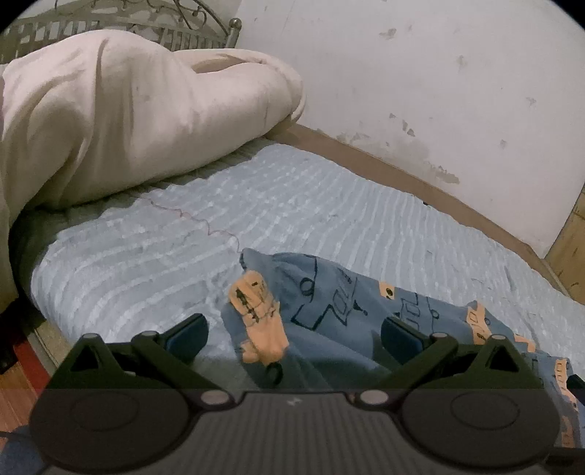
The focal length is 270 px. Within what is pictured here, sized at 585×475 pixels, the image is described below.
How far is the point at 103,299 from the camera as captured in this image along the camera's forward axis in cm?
13.1

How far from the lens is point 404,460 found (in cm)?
3.5

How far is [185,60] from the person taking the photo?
66.5 centimetres

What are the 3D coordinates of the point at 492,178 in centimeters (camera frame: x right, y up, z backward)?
(104.6, 39.9, -113.0)

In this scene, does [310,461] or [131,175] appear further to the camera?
[131,175]

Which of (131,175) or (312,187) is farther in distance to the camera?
(312,187)

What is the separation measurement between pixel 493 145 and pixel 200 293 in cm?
152.4

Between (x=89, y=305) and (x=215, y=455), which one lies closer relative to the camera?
(x=215, y=455)

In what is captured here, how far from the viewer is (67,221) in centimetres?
18.6

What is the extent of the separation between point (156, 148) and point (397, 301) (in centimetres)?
28.9

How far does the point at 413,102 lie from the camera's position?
1.15m

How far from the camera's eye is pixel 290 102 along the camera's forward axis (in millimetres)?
711

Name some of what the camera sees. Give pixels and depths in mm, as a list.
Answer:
- bed [292, 204]: 377 mm
- cream duvet [127, 121]: 208 mm

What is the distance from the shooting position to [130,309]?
13.5cm

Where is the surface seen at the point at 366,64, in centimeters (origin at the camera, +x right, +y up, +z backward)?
(37.1, 99.4, -114.5)

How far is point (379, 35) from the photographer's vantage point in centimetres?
103.7

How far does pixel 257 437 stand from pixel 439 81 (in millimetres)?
1539

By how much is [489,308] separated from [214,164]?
1.552 ft
